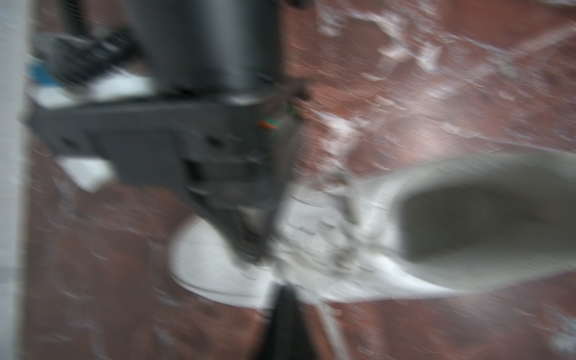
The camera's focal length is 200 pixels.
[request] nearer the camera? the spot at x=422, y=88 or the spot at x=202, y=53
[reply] The spot at x=202, y=53.
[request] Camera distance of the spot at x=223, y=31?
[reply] 6.0 centimetres.
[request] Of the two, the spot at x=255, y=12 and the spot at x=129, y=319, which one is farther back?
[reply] The spot at x=129, y=319.
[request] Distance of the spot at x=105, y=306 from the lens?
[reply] 24.8 centimetres.
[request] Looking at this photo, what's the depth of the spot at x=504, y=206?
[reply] 13.5 centimetres.
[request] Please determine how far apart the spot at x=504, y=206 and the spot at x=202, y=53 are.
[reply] 19.3 centimetres.
